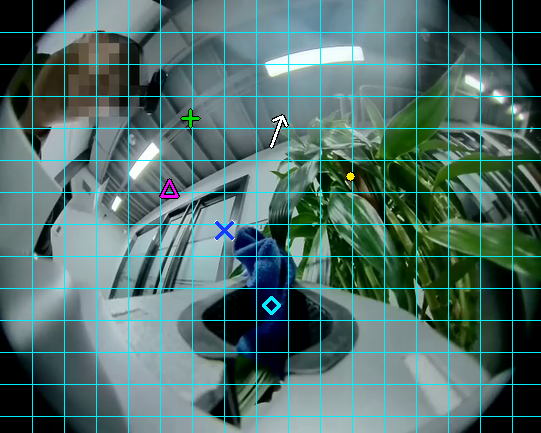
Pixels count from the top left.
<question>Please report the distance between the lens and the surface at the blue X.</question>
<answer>about 1158 millimeters</answer>
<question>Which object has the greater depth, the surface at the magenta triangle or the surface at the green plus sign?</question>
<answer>the surface at the magenta triangle</answer>
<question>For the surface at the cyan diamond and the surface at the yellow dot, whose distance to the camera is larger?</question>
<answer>the surface at the yellow dot</answer>
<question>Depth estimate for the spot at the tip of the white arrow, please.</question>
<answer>about 1589 millimeters</answer>
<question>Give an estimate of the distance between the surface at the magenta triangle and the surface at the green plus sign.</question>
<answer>about 1754 millimeters</answer>
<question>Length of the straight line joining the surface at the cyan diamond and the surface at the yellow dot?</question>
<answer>about 188 millimeters</answer>
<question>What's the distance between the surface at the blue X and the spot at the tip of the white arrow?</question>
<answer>about 1738 millimeters</answer>
